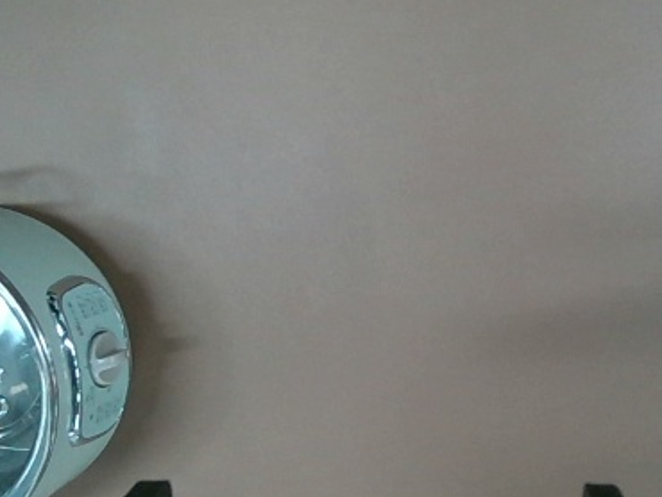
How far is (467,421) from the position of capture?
1.919 feet

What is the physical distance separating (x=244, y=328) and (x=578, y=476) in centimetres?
31.6

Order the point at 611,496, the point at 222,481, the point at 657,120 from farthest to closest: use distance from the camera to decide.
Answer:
the point at 222,481, the point at 657,120, the point at 611,496

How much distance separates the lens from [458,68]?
1.843 ft

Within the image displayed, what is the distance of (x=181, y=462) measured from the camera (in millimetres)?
623

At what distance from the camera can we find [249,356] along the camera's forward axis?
607 millimetres

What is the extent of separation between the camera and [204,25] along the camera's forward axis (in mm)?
588

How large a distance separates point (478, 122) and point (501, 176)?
4.8 centimetres

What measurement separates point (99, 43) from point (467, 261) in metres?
0.354

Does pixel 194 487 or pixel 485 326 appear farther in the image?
pixel 194 487

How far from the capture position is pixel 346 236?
0.586 m

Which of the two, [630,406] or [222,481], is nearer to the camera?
[630,406]

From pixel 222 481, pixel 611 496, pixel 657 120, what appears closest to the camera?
pixel 611 496

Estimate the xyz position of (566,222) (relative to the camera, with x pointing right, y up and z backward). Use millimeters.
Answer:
(196, 22, -560)

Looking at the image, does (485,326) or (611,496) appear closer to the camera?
(611,496)

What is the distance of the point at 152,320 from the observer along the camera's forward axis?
0.616 m

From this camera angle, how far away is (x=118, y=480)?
0.632 metres

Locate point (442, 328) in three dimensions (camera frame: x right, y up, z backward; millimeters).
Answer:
(96, -68, -581)

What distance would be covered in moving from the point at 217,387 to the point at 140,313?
0.298ft

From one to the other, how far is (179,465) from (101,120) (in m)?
0.303

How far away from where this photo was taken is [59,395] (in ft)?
1.629

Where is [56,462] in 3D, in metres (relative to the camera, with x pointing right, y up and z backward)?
(-0.191, -0.151, -0.511)

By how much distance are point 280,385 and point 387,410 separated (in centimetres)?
9.5
